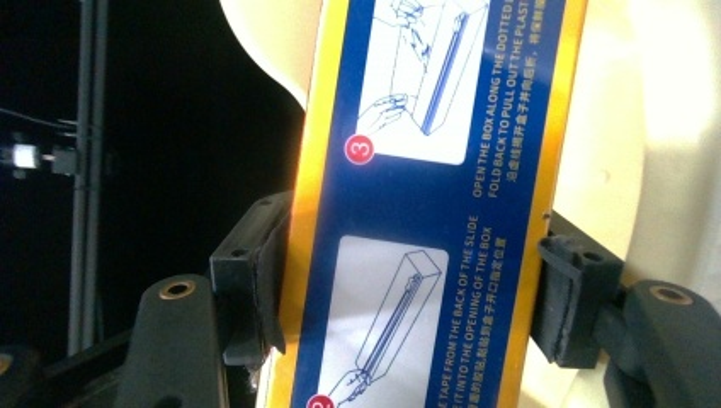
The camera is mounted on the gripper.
the surface at [189, 240] or the surface at [352, 247] in front:
surface at [352, 247]
the surface at [136, 196] depth (centimeters):
79
camera depth of the surface at [160, 235] (centimeters):
82
distance from camera to the surface at [145, 259] (centimeters):
82
spatial distance the surface at [160, 235] to the surface at [352, 247] (centimeters):
86
